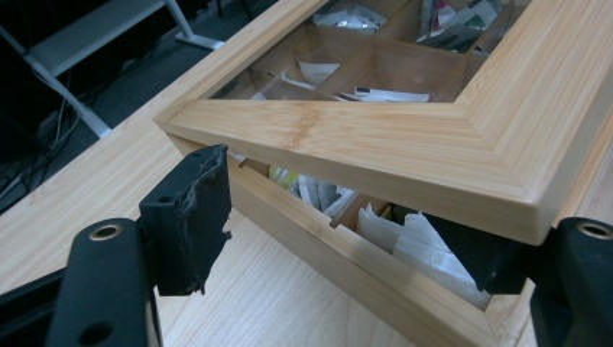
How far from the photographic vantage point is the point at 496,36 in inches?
8.36

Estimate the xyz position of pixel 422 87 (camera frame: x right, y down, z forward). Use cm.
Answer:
(8.5, -6.3, 22.9)

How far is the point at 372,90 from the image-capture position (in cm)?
21.9

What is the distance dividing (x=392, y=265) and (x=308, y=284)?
9.3cm

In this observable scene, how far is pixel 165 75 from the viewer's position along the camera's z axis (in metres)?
1.80

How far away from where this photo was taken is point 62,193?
328mm

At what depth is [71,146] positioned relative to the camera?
1.58 m

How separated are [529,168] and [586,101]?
23 mm

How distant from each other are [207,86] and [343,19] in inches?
5.55

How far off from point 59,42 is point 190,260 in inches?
78.33

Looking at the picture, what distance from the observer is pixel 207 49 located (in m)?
1.85

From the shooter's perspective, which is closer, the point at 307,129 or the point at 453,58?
the point at 307,129

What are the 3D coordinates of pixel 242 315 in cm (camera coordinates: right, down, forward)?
(-4.3, 9.4, 20.7)

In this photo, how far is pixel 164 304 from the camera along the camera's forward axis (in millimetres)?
224

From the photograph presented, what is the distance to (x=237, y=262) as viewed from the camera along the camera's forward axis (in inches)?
9.10

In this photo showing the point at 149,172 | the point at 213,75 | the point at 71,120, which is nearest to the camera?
the point at 213,75

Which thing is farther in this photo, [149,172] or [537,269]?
[149,172]

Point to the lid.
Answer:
(405, 145)
